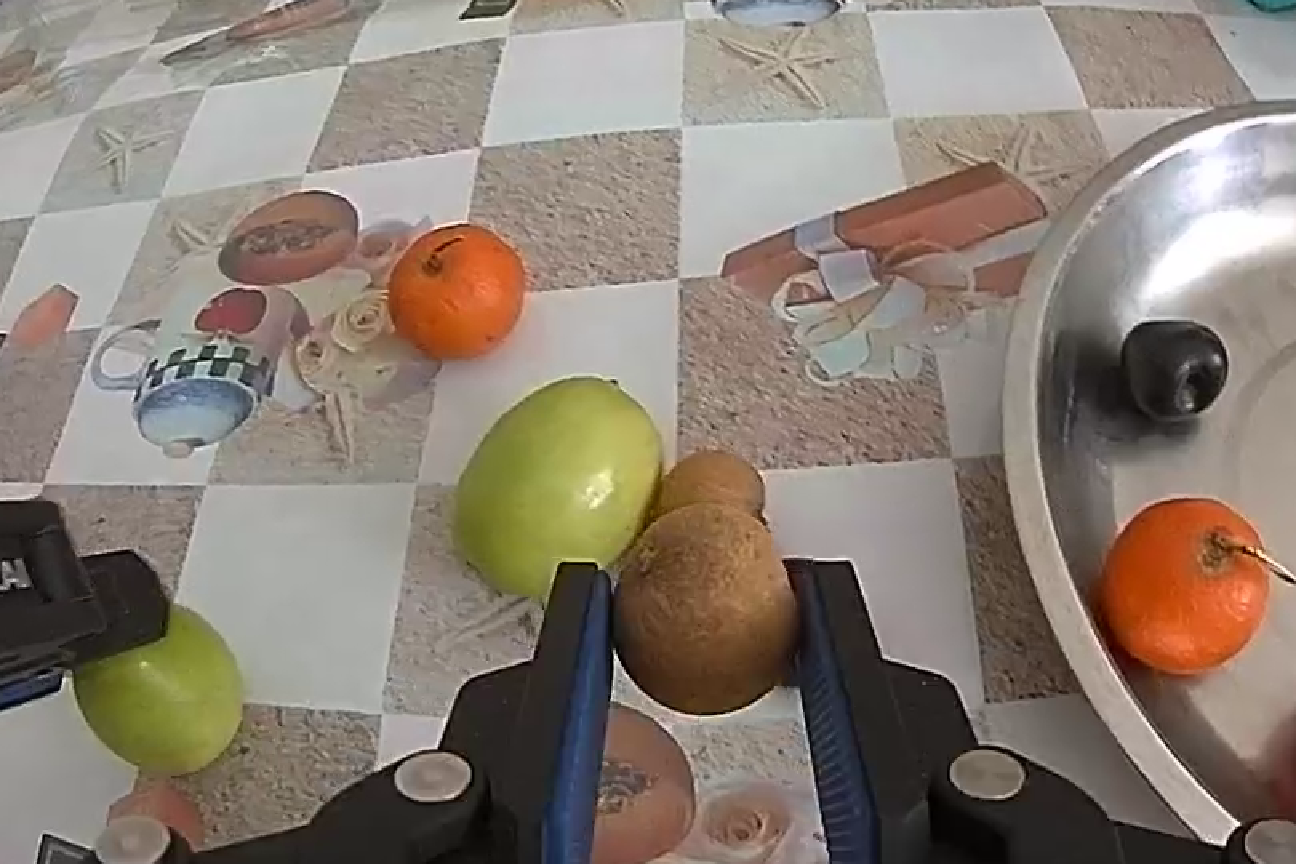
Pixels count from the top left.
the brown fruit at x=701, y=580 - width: 2 centimeters.
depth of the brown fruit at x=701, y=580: 11 centimeters.
